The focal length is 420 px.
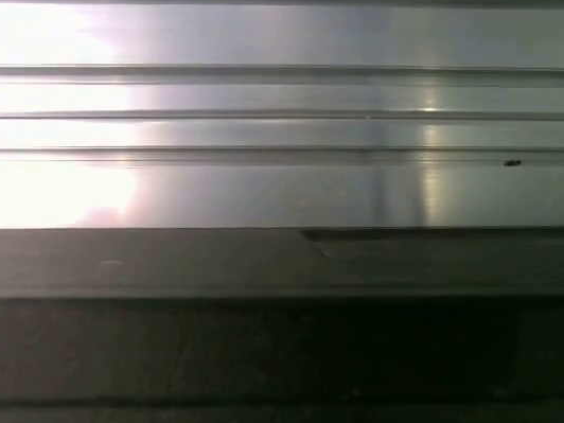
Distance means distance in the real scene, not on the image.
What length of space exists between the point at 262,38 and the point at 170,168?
7.9 centimetres

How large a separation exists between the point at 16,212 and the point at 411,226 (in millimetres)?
203

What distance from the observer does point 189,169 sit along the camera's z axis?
21.4 cm

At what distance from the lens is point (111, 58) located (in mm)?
206

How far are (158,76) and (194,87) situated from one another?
1.8 cm

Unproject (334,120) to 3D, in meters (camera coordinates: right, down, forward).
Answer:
(0.026, -0.046, 0.211)

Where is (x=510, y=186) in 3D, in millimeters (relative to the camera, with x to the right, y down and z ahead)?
(120, -13, 216)

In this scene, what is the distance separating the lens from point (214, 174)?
215mm

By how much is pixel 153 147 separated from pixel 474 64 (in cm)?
16.6

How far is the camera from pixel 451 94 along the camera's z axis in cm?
20.8

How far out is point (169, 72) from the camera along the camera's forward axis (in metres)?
0.207

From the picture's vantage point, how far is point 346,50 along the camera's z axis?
0.206 m

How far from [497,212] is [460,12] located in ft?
0.340

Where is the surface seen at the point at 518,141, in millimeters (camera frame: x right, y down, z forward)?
(122, -36, 212)

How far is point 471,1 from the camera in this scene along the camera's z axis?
20.6cm

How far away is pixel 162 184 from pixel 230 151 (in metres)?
0.038

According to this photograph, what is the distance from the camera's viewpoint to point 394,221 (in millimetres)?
219

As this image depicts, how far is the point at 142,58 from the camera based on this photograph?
20.6 cm
